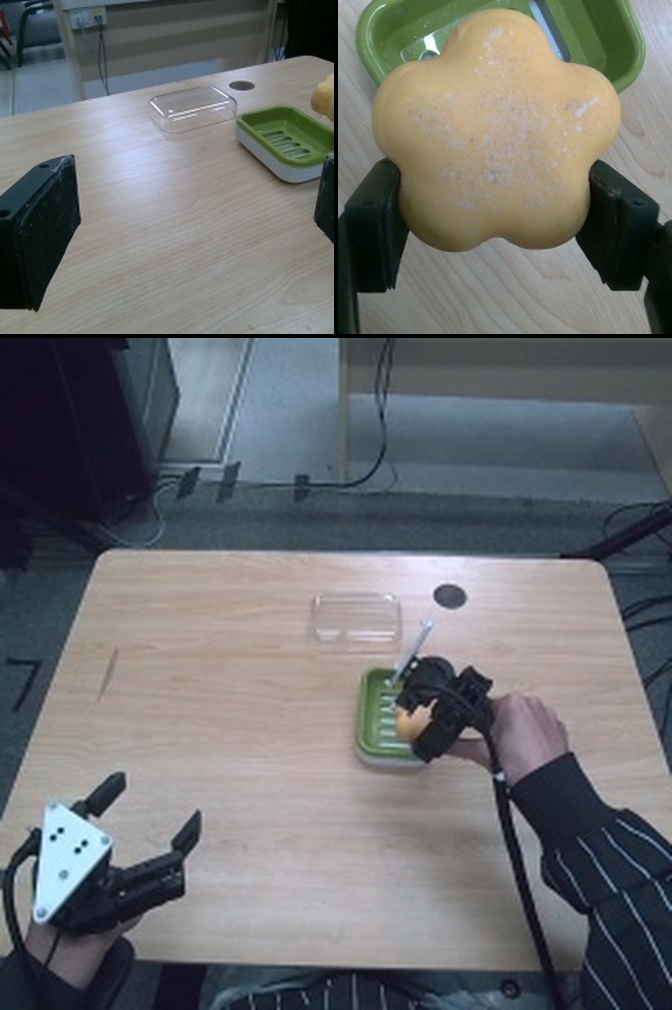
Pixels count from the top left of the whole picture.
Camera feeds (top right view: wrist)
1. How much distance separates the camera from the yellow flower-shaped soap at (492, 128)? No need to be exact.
About 7 centimeters.
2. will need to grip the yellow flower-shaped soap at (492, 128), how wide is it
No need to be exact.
About 6 centimeters.
